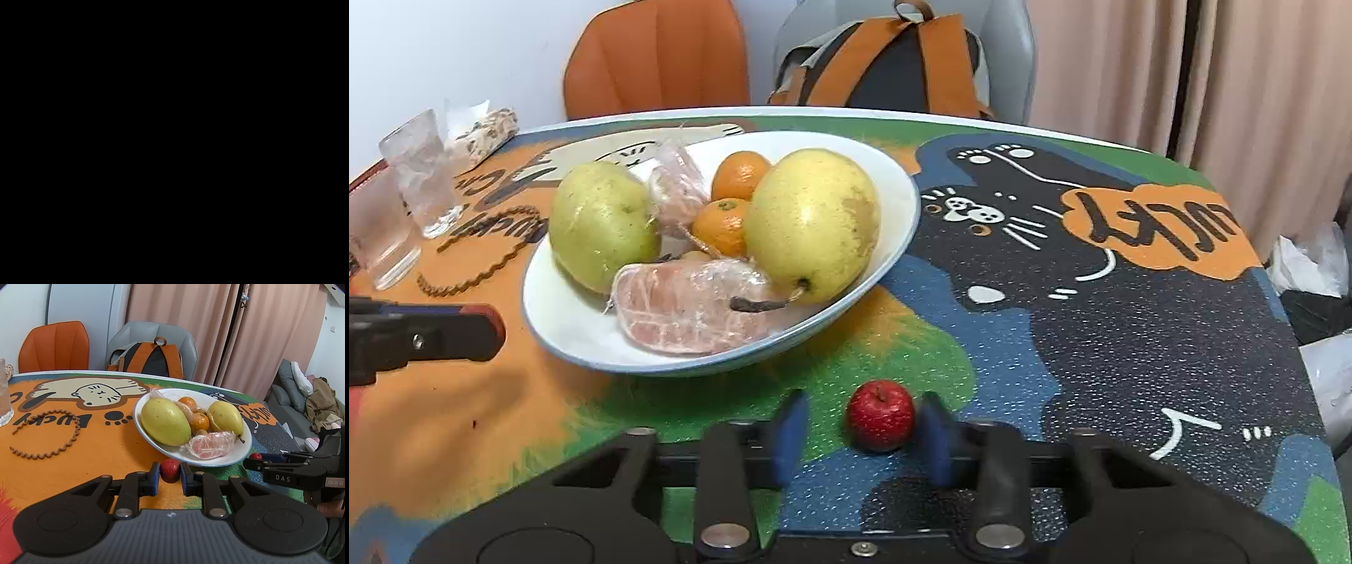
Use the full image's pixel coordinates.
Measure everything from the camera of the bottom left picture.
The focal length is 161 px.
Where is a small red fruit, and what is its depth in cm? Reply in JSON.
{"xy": [170, 470], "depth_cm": 13.4}
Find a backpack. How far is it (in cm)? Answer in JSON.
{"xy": [149, 357], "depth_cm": 68.8}
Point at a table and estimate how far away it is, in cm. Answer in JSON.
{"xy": [65, 439], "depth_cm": 21.9}
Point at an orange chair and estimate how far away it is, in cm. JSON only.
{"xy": [55, 346], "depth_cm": 71.0}
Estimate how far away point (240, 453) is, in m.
0.23
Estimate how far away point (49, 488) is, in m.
0.15
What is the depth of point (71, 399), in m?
0.31
